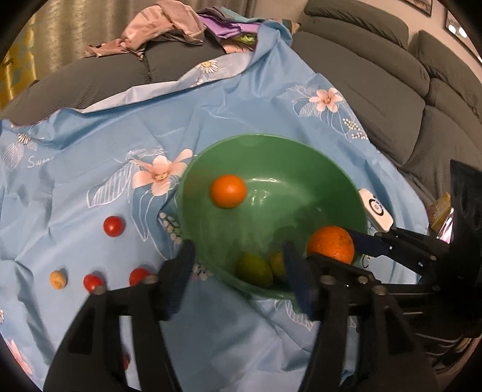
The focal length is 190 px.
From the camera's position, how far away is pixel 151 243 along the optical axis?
0.20 metres

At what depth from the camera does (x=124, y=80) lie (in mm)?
351

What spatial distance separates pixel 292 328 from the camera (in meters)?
0.16

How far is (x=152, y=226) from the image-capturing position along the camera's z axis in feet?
0.66

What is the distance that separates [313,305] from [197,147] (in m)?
0.30

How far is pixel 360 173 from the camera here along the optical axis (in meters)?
0.37

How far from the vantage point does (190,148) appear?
296 millimetres

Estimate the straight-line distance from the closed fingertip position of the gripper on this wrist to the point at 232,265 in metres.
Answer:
0.08

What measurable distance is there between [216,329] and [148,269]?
10.4cm

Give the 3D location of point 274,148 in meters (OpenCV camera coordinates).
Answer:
(0.045, -0.069, 0.251)

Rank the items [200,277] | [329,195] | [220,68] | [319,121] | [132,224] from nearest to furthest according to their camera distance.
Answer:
[200,277]
[132,224]
[329,195]
[220,68]
[319,121]

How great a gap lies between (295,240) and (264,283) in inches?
3.26

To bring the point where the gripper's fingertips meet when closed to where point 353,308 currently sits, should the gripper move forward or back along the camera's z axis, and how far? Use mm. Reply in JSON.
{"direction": "back", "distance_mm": 69}

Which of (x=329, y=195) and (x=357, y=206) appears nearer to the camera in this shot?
(x=357, y=206)

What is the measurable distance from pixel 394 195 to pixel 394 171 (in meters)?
0.16

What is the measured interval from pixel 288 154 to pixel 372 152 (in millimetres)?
349

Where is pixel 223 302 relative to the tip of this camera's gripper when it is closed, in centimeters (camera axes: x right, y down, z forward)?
(-1.6, 6.3, 2.1)

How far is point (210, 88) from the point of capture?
45.2cm

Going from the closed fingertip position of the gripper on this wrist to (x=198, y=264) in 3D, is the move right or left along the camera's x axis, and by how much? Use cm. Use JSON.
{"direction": "left", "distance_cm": 4.3}

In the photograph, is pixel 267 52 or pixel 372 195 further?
pixel 267 52

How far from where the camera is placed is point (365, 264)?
0.694ft

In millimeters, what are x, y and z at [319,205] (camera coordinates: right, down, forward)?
(114, 12, 255)

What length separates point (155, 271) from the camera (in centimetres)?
18.4

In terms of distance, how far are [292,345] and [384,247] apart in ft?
0.44

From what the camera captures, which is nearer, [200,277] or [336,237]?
[336,237]

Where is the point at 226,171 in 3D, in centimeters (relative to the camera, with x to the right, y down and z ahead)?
(-2.0, -3.4, 24.0)

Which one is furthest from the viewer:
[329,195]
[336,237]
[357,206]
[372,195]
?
[372,195]
